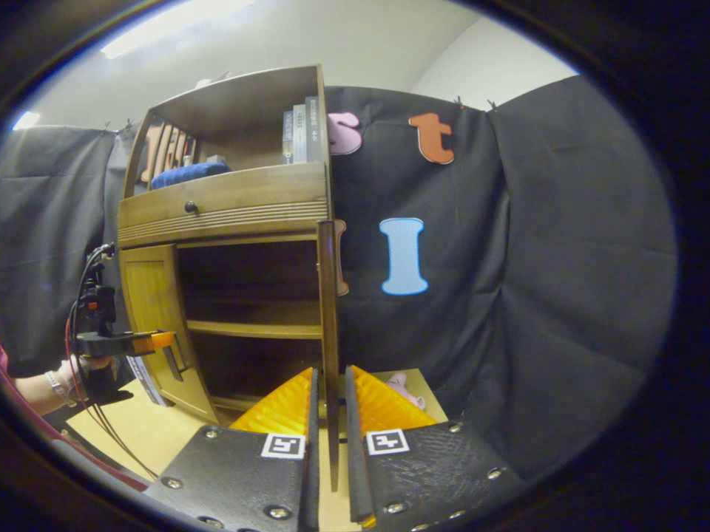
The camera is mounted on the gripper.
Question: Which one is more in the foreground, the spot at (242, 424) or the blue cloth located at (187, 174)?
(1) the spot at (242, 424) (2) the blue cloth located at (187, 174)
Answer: (1)

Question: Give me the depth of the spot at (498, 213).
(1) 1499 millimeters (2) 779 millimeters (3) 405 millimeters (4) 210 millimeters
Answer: (2)

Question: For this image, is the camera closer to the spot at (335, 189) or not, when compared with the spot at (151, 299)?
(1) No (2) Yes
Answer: (1)

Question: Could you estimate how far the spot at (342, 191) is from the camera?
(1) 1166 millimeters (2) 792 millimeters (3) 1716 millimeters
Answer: (2)

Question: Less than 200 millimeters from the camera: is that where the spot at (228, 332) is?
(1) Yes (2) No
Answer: (2)

